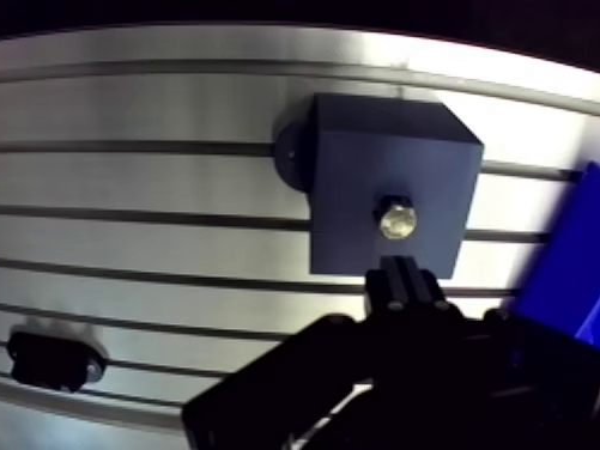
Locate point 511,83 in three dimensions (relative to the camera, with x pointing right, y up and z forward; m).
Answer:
(0.124, 0.084, 0.241)

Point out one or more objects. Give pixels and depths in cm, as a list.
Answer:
- dark grey block [392,192]: 20.3 cm

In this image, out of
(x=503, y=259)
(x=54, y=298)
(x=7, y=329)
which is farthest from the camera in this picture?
(x=7, y=329)

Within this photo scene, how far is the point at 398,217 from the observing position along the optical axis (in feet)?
0.662

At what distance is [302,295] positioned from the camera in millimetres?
323

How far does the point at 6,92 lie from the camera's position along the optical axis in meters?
0.247

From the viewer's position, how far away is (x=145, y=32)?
0.233 metres

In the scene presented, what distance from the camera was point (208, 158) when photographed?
0.272 metres

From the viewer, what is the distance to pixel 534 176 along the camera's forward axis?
0.275 m

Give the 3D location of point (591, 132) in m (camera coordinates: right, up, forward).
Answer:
(0.190, 0.062, 0.253)

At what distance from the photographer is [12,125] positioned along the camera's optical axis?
25.8cm

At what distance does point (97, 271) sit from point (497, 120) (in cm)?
29.7

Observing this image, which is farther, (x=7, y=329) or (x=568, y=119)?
(x=7, y=329)

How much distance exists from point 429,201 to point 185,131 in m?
0.147

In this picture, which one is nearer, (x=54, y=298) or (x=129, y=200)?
(x=129, y=200)

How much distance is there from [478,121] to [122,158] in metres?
0.219

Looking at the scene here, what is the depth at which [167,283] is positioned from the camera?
32.2 centimetres

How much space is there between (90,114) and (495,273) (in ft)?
0.967
